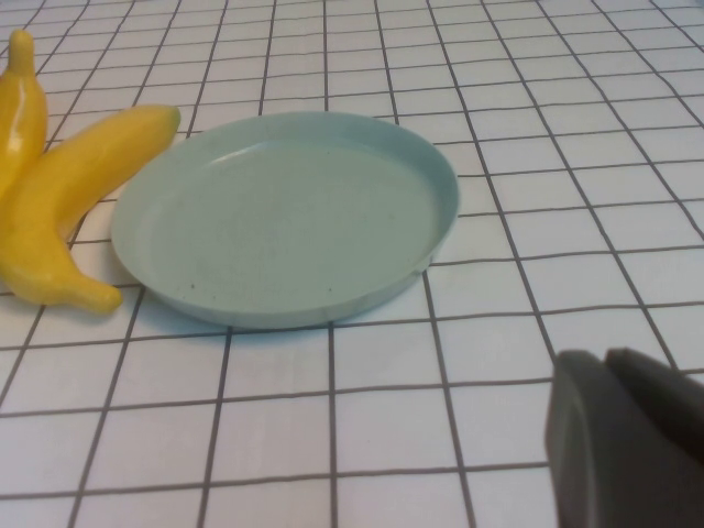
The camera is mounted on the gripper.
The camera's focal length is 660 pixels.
0.9 m — is the pale blue-green plate at [286, 215] closer than that to the camera? Answer in JSON.
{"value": true}
Say the depth of the spot at [569, 264]. In meters, please. Answer in JSON.
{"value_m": 0.342}
If I'm looking through this camera, how far away is the spot at [640, 53] (meters)? Answer in JSON.
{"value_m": 0.529}
